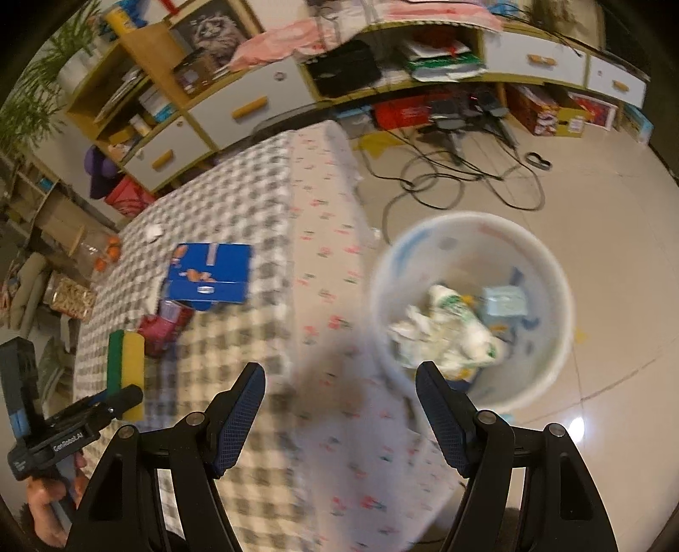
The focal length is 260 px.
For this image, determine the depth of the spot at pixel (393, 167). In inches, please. 27.3 inches.
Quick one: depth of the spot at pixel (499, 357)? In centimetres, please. 28.1 centimetres.
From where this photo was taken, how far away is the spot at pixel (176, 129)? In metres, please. 0.599 metres.
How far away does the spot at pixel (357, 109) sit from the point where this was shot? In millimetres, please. 692 millimetres.
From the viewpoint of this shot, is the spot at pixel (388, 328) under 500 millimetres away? Yes.
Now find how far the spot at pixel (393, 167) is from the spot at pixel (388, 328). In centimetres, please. 62.9 centimetres.
